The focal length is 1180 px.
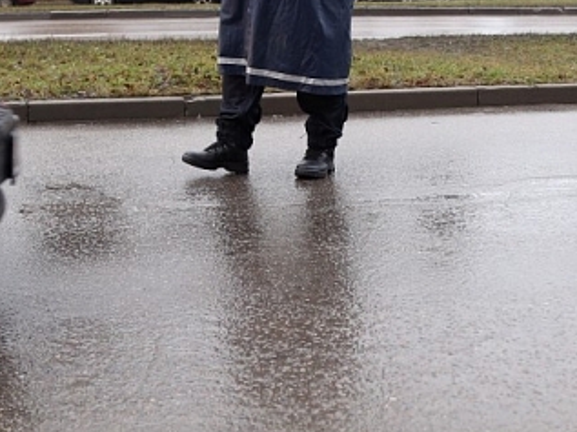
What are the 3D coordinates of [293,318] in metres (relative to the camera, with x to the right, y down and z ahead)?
(0.02, 0.33, 3.84)

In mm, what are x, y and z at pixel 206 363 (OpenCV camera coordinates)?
(-236, 423, 3425)

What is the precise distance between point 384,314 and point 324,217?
1.36m

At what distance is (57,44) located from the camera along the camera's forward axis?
1296 cm

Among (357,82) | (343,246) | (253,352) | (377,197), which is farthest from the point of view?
(357,82)

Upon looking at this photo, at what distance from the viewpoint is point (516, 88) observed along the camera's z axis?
900 cm

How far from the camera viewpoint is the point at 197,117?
828 cm

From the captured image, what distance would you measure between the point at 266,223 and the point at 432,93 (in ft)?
13.0

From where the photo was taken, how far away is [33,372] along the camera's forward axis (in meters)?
3.34

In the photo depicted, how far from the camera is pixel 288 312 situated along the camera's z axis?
12.8 ft

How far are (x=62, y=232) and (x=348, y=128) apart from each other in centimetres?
328

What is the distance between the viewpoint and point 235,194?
5.67 meters

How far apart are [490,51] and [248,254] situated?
8.31m

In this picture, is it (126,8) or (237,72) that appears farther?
(126,8)

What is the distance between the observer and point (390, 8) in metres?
23.8

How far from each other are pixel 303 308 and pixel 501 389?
890 mm

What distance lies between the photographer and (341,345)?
3585 millimetres

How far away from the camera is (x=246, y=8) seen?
5779mm

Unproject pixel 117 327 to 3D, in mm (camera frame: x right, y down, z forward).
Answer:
(-538, 348, 3727)

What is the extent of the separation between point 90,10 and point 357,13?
5726 millimetres

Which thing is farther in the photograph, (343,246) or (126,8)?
(126,8)

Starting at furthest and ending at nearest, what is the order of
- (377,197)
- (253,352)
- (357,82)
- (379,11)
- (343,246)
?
(379,11) → (357,82) → (377,197) → (343,246) → (253,352)

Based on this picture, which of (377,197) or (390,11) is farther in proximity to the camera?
(390,11)
